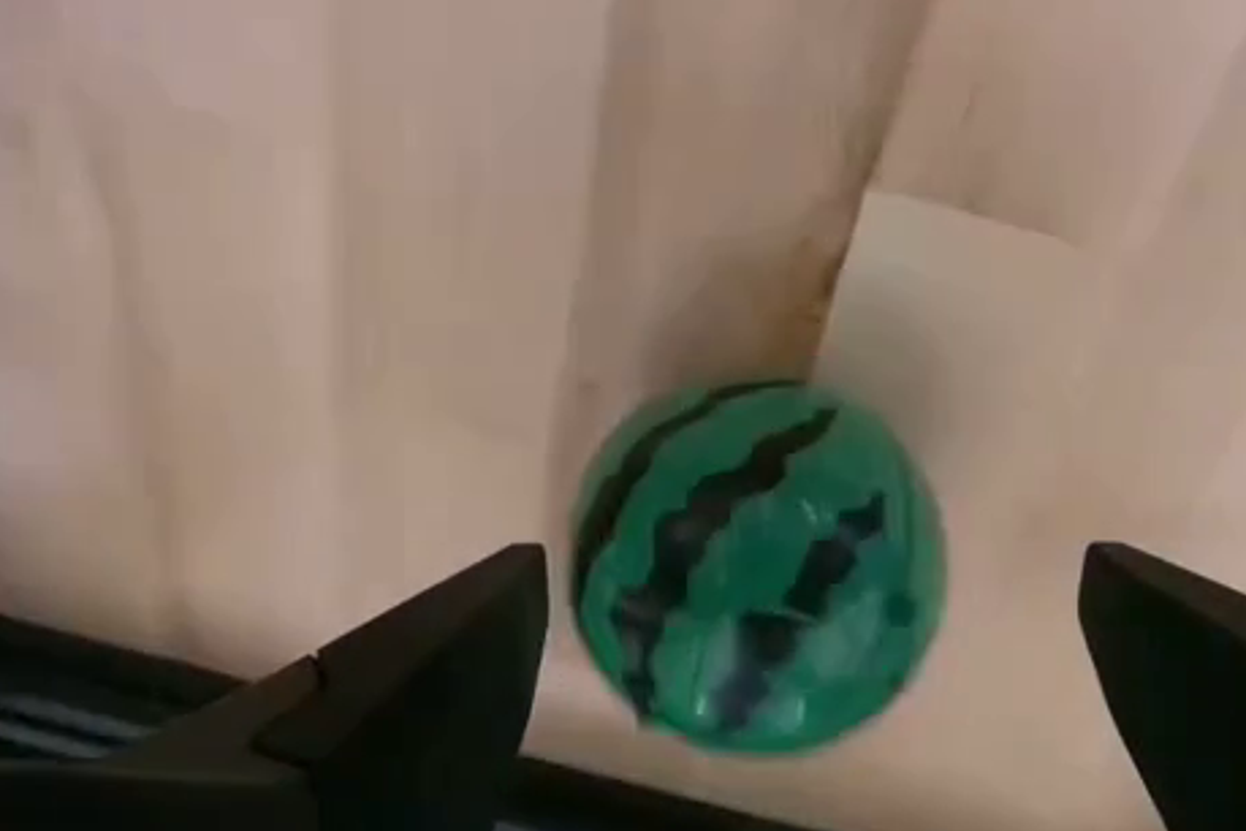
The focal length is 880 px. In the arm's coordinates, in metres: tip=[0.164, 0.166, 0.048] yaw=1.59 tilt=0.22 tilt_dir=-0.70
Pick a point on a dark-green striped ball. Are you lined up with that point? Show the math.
Dark-green striped ball: at (750, 571)
Spot straight below the gripper: (833, 531)
Offset right in the picture ≈ -0.010 m
Offset up in the picture ≈ -0.004 m
Picture right, in the arm's axes = (cos(yaw), sin(yaw)) = (cos(1.59), sin(1.59)) = (-0.019, 1.000)
Picture up, in the arm's axes = (-sin(yaw), cos(yaw)) = (-1.000, -0.019)
Move = offset right × picture right + offset up × picture up = -0.010 × (-0.019, 1.000) + (-0.004) × (-1.000, -0.019) = (0.004, -0.010) m
New position = tip + move = (0.164, 0.166) + (0.004, -0.010) = (0.168, 0.156) m
Length of the move = √(0.004² + (-0.010)²) = 0.011 m
Lined up (within 0.02 m)? 0.011 < 0.02, so yes
